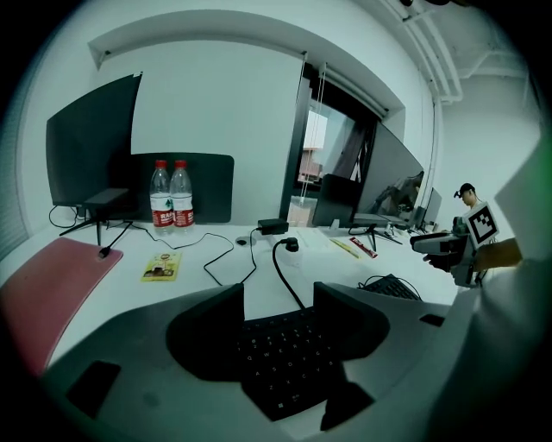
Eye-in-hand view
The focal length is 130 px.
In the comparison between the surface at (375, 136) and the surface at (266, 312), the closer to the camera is the surface at (266, 312).
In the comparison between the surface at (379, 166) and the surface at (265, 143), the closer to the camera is the surface at (379, 166).
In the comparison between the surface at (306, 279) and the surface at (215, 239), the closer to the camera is the surface at (306, 279).
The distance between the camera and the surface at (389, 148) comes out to 35 cm.
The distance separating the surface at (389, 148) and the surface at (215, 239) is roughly 67 cm.
